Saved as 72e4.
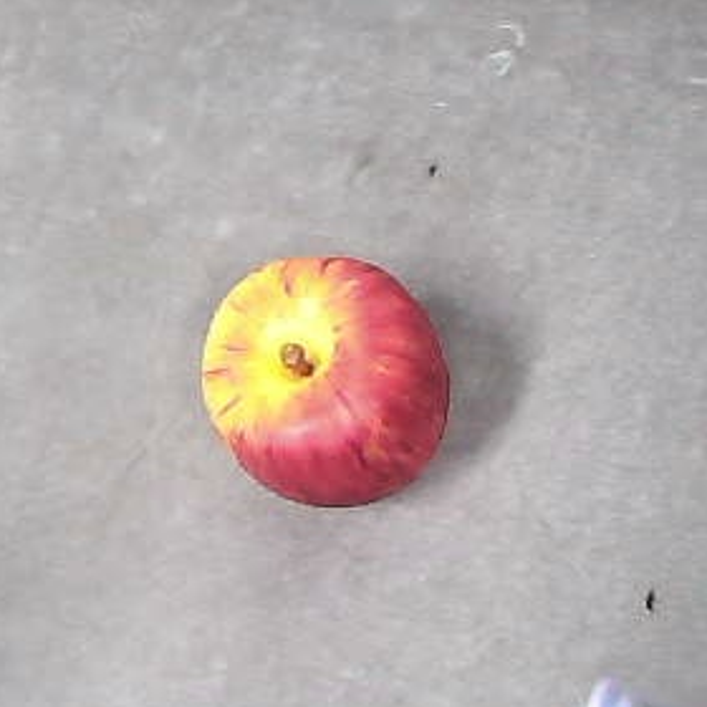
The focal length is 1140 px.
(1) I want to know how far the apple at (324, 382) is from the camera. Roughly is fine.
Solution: 31 centimetres
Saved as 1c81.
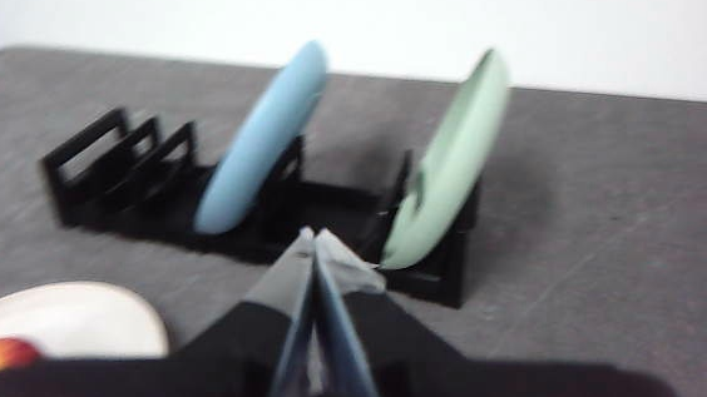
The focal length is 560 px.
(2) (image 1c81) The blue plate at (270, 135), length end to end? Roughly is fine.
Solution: 19 centimetres
